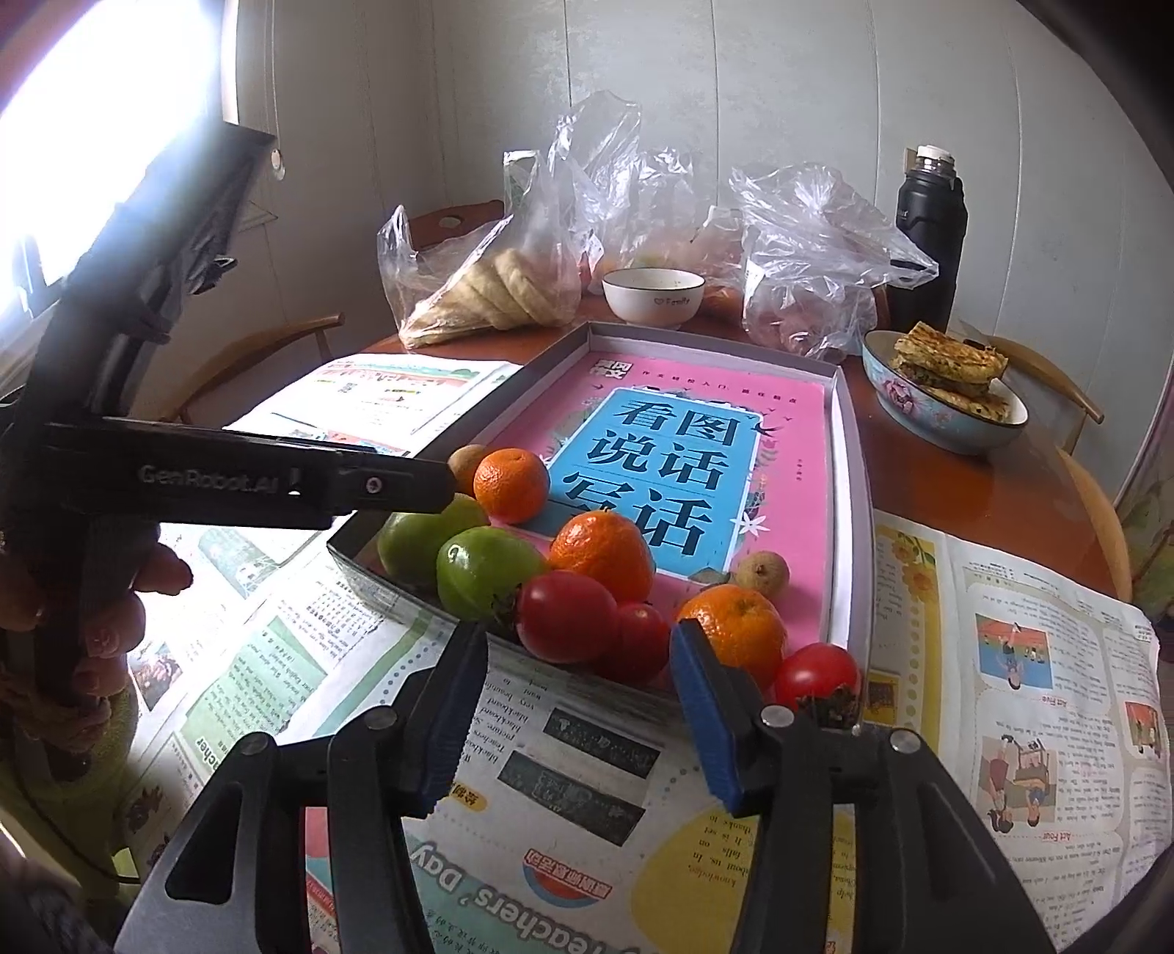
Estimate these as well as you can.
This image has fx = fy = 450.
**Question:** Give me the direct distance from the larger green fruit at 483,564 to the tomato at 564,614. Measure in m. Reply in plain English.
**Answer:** roughly 0.039 metres

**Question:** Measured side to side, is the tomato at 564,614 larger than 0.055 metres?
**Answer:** No

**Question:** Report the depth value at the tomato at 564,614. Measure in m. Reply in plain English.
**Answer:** 0.130 metres from the camera.

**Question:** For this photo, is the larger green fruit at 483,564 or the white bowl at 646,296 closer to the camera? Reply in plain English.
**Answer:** That would be the larger green fruit.

